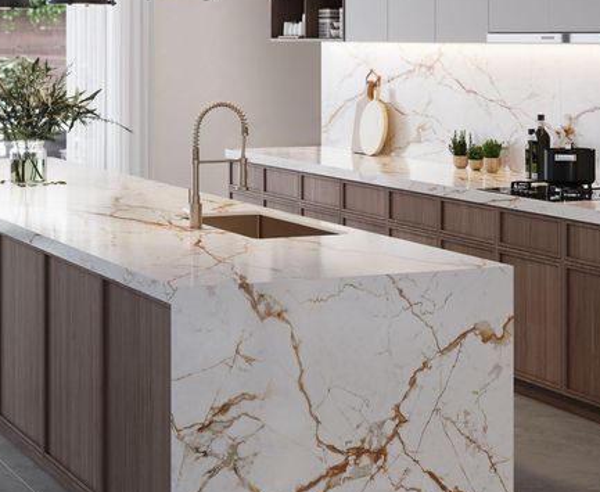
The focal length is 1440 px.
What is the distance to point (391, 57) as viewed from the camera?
825cm

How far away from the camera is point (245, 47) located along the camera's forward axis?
35.6ft

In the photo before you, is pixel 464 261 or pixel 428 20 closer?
pixel 464 261

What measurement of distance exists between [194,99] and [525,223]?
504cm

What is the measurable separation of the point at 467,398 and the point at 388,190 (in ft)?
9.57

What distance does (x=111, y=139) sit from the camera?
10.7 meters

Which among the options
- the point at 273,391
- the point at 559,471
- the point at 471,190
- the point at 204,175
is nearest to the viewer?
the point at 273,391

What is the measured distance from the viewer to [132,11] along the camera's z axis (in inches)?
416

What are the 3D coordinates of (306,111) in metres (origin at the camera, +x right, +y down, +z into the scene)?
(0.05, -1.04, 11.10)

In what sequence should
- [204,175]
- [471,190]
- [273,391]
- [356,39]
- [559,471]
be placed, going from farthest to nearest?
1. [204,175]
2. [356,39]
3. [471,190]
4. [559,471]
5. [273,391]

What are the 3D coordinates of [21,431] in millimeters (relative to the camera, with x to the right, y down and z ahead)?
(-1051, 701, 5457)

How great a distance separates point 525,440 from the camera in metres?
5.67

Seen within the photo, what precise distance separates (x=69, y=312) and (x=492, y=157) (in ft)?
10.0

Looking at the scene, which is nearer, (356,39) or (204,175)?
(356,39)

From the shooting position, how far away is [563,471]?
5.22 metres

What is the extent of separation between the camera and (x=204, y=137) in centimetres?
1071

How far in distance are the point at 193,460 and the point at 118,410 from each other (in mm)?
509

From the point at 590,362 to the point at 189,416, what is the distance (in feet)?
7.67

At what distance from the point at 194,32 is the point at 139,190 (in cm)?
457

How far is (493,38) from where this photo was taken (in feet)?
22.4

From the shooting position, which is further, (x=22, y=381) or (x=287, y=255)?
(x=22, y=381)

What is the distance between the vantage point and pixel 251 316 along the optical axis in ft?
13.3

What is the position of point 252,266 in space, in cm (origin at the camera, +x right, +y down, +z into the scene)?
(-14, 6, 429)
